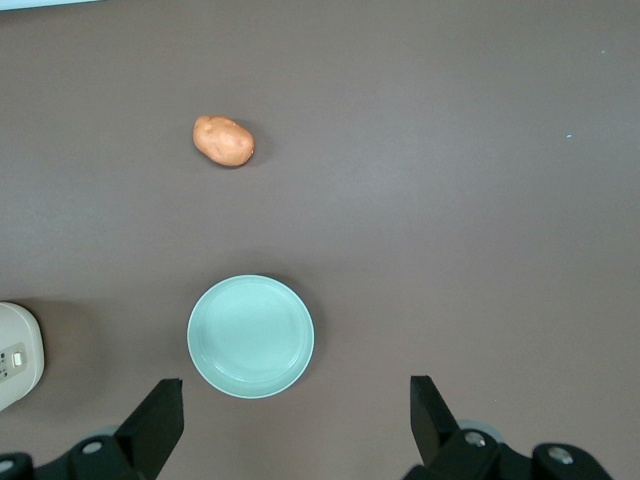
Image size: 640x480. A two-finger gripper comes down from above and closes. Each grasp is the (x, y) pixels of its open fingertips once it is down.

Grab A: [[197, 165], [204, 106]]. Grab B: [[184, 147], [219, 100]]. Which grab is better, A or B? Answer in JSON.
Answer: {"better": "A", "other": "slips"}

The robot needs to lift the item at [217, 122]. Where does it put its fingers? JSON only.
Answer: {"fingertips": [[210, 166], [238, 118]]}

